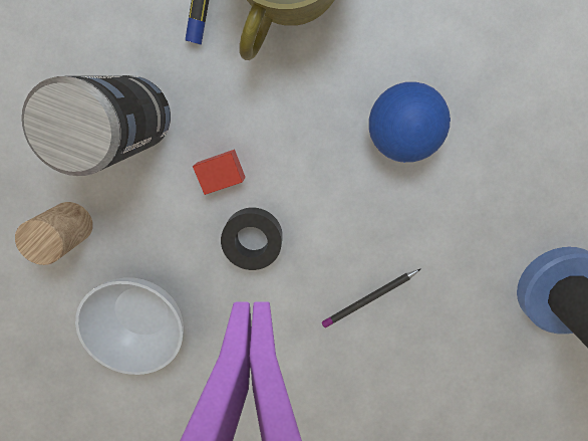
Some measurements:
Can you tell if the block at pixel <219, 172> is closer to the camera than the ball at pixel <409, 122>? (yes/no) No.
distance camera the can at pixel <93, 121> Roughly 28.3 cm from the viewpoint.
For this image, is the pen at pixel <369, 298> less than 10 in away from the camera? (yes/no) No.
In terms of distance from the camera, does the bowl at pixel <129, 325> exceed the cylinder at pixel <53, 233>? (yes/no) Yes.
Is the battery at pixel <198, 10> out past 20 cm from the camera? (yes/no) Yes.
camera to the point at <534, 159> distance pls Depth: 40.4 cm.
